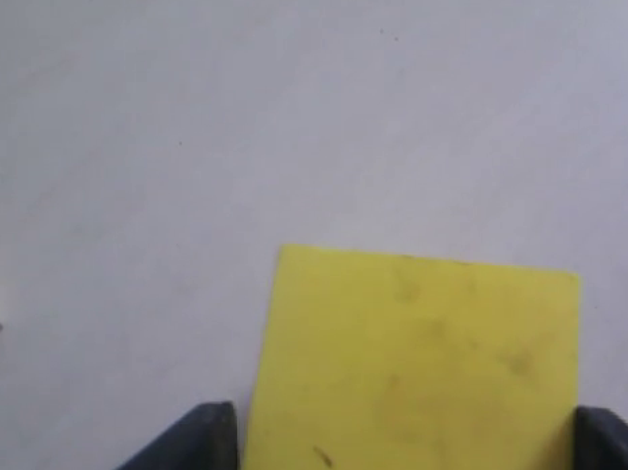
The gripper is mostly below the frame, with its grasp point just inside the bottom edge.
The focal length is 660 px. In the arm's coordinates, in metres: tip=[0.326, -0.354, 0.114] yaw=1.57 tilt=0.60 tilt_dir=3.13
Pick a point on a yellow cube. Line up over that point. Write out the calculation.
Yellow cube: pixel (407, 466)
Where the gripper would land: (412, 455)
Offset right in the image ≈ -0.001 m
Offset up in the image ≈ -0.002 m
Image right, in the arm's axes = (cos(yaw), sin(yaw)) = (cos(1.57), sin(1.57)) = (0.001, 1.000)
Image up, in the arm's axes = (-sin(yaw), cos(yaw)) = (-1.000, 0.001)
Move = offset right × image right + offset up × image up = -0.001 × (0.001, 1.000) + (-0.002) × (-1.000, 0.001) = (0.002, -0.001) m
Goal = tip + move = (0.326, -0.354) + (0.002, -0.001) = (0.328, -0.355) m
Length of the move = √(0.002² + (-0.001)²) = 0.002 m
Already lined up (within 0.02 m)? 0.002 < 0.02, so yes
